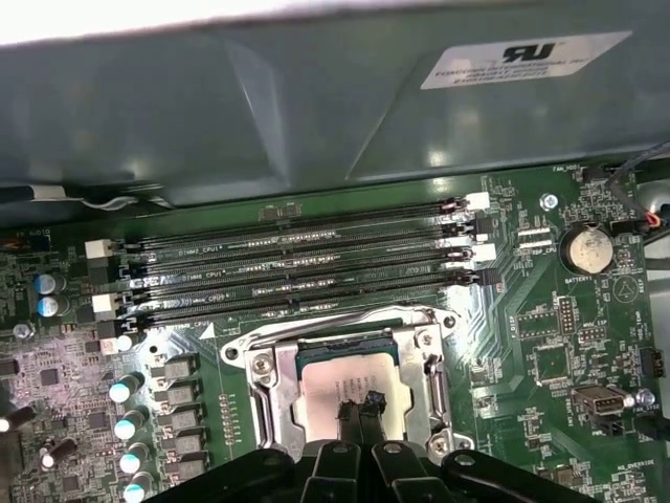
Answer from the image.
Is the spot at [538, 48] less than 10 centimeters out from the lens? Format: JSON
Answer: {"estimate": true}
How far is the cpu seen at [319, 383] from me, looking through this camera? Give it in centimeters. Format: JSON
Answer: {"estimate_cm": 17.2}
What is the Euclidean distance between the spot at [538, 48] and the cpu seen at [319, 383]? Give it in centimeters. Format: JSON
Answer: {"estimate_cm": 14.1}
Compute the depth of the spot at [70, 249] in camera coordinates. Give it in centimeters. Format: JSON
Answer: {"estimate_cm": 17.1}
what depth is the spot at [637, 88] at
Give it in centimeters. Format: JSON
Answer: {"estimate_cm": 9.3}
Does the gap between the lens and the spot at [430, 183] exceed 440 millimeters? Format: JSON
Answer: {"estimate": false}
